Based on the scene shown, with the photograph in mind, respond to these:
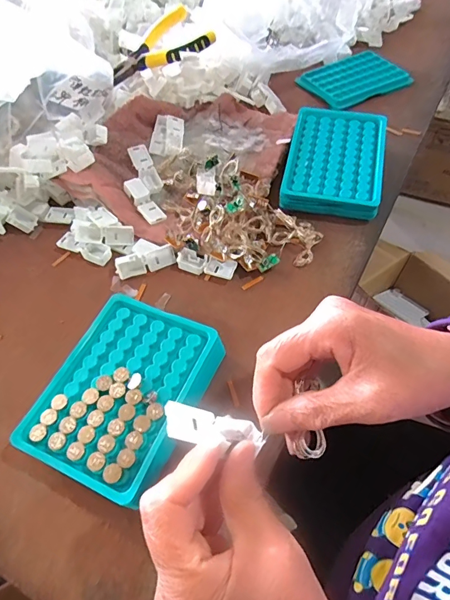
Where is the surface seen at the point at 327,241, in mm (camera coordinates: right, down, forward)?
(100, -58, 400)

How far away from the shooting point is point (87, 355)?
0.308 metres

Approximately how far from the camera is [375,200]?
0.394m

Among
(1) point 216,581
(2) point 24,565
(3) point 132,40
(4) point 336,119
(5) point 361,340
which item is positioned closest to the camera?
(1) point 216,581

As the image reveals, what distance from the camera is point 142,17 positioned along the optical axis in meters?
0.635

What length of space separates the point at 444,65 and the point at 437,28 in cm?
10.7

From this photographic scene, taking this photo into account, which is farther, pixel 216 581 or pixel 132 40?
pixel 132 40

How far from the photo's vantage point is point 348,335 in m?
0.203

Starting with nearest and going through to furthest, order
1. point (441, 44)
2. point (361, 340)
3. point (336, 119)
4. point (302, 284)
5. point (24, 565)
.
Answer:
point (361, 340) → point (24, 565) → point (302, 284) → point (336, 119) → point (441, 44)

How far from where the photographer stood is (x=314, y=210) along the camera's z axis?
0.411 m

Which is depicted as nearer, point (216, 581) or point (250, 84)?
point (216, 581)

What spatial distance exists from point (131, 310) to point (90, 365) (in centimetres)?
5.3

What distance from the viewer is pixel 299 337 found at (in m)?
0.209

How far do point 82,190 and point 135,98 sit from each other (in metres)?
0.140

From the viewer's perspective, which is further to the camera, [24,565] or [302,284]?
[302,284]

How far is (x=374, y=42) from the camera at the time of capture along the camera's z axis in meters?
0.612

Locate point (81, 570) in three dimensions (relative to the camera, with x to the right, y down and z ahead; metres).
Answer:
(-0.091, 0.171, 0.258)

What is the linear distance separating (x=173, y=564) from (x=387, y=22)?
0.755 meters

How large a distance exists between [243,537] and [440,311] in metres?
1.110

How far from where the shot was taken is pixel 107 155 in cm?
43.5

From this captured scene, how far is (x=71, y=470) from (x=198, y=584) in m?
0.132

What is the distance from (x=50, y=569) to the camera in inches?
10.24

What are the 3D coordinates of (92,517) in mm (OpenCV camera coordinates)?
(-89, 147, 275)
